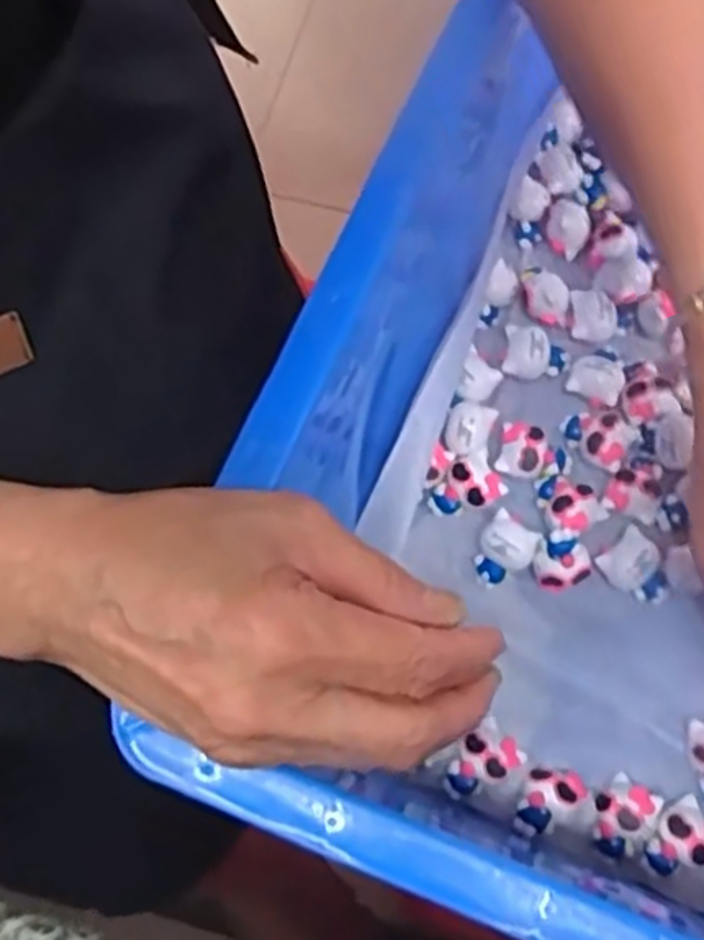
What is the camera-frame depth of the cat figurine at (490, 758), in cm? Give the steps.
Edge pixels: (447, 790), (514, 738)
Actual size across the line of sight ≈ 3.6 cm
Size in the image = √((514 - 447)² + (790 - 738)²) = 85 px
Focal length ≈ 960 px
Depth = focal length × actual size / size in the image = 960 × 3.6 / 85 = 40.7 cm
